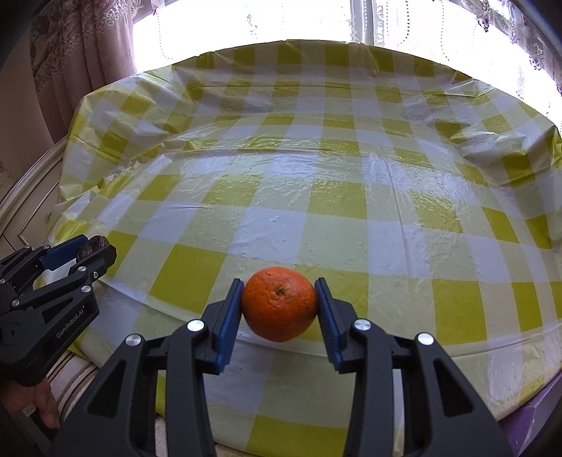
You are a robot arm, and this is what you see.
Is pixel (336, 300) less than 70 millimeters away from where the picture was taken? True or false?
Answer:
false
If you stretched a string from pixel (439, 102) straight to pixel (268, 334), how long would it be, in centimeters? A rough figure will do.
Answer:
52
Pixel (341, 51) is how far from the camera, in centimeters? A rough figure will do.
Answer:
36
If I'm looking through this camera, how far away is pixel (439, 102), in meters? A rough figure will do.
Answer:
0.30
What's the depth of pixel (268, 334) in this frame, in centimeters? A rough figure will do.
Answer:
10
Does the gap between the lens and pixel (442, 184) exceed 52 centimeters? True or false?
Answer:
false
